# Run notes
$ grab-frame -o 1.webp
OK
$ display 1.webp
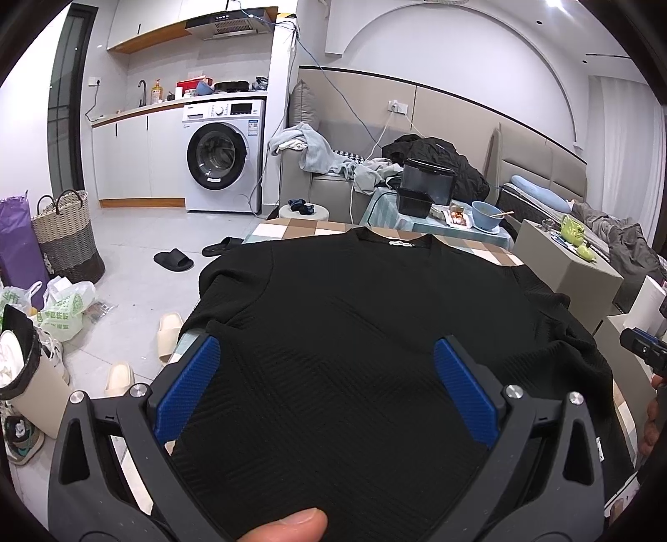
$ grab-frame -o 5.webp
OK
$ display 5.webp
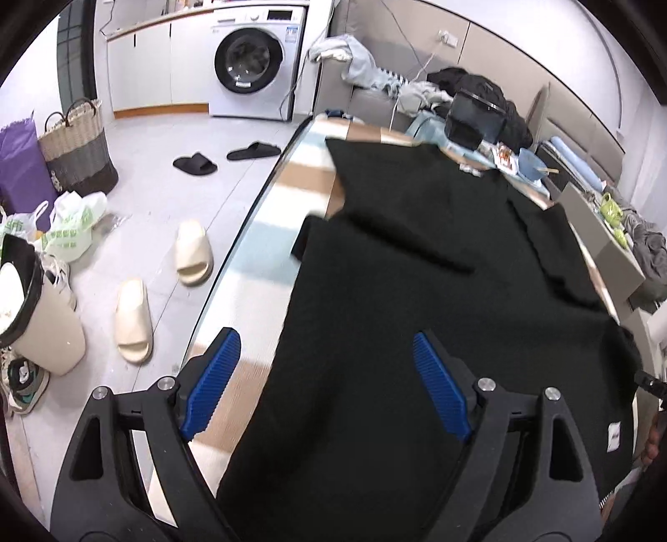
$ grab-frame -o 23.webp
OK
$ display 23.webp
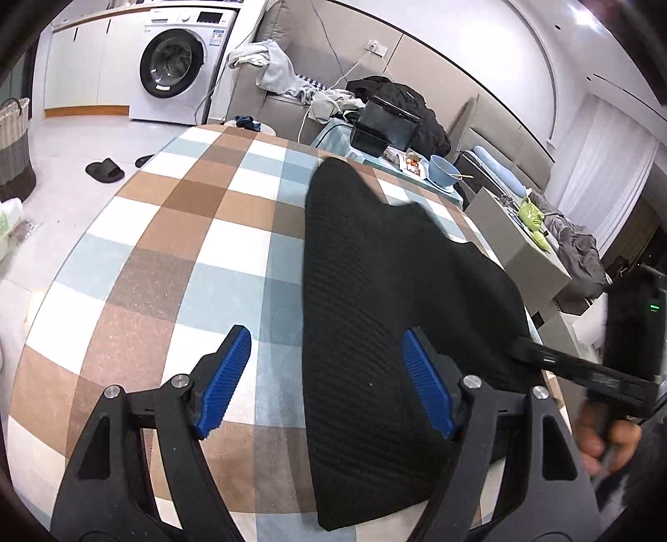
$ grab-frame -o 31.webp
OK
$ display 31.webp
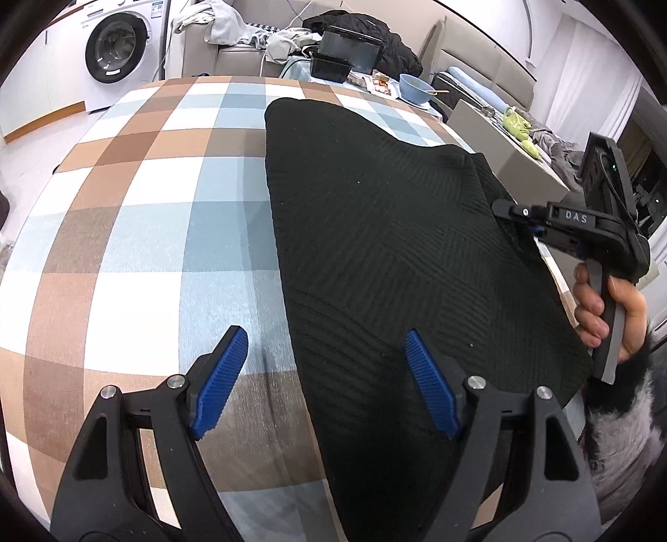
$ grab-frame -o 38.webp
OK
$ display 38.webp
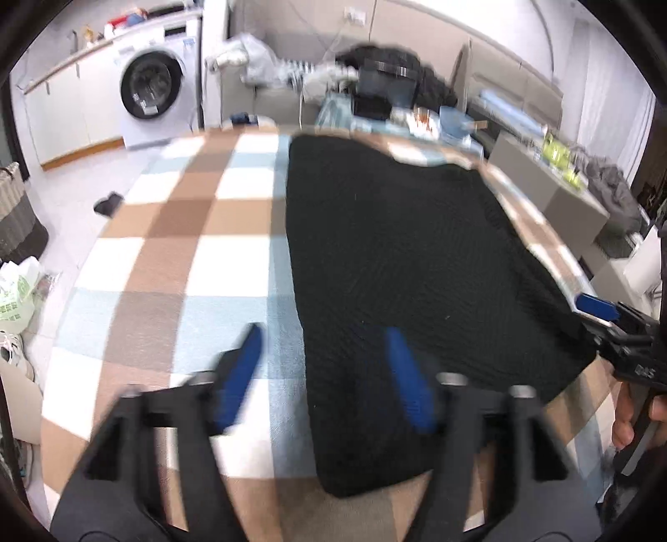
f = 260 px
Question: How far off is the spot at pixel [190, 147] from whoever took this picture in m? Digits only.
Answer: 0.39

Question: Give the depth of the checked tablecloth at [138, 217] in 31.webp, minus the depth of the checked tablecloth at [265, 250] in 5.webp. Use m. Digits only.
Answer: -0.07

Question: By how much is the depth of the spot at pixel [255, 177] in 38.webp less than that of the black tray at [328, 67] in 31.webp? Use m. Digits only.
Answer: 0.55

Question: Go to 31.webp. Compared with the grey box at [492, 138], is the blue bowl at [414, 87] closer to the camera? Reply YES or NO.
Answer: NO

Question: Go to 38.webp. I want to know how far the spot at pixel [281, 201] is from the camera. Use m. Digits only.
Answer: 0.30

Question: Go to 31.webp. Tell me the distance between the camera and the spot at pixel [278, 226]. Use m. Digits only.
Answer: 0.17

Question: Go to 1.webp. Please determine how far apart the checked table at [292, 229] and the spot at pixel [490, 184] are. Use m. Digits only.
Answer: 2.64

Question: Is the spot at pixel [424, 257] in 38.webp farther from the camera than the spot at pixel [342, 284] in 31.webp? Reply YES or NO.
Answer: YES

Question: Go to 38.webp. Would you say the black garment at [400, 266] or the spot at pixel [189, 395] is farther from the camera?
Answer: black garment at [400, 266]

